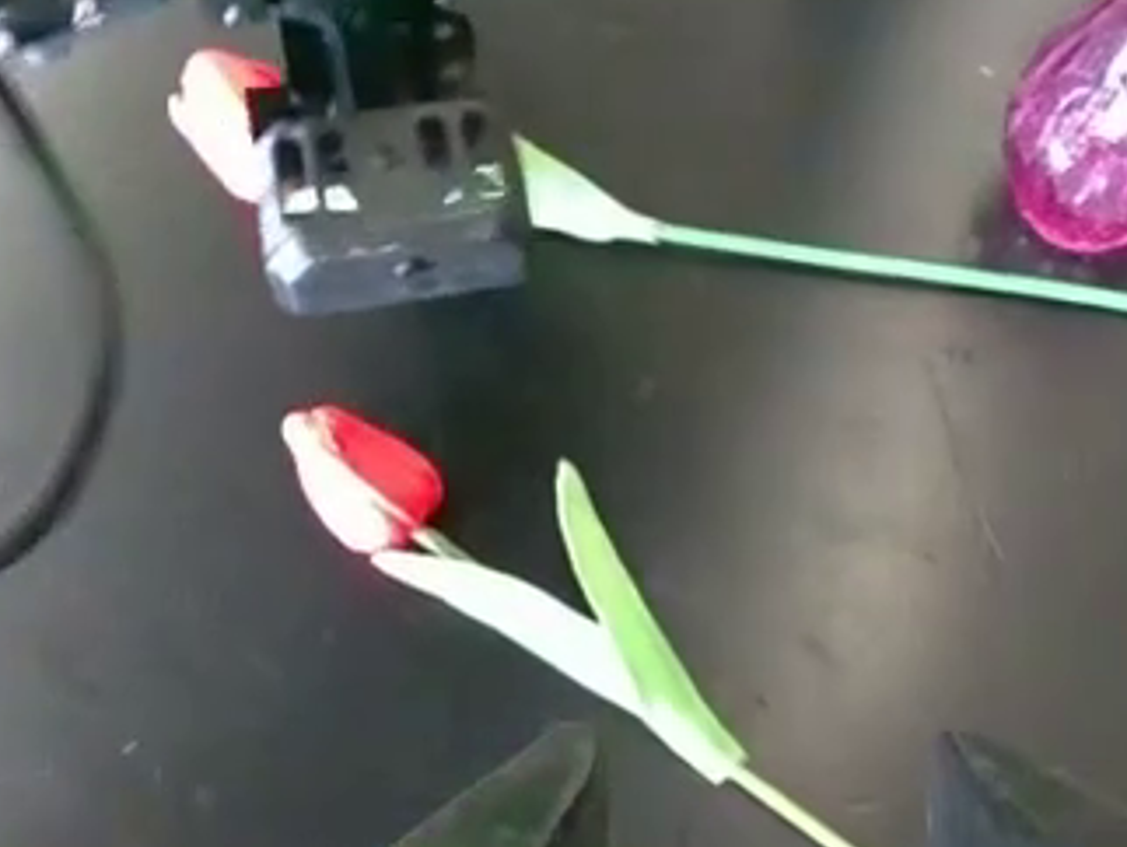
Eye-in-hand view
- the red tulip near (x=372, y=484), width
Measure in cm.
- I'd estimate 3.1 cm.
- Give the true size of the red tulip near (x=372, y=484) along its longest axis. Measure in cm.
- My estimate is 4.6 cm.
- From where this photo was taken, how far away is the green stem near (x=722, y=243) (cm)?
- Roughly 34.4 cm.
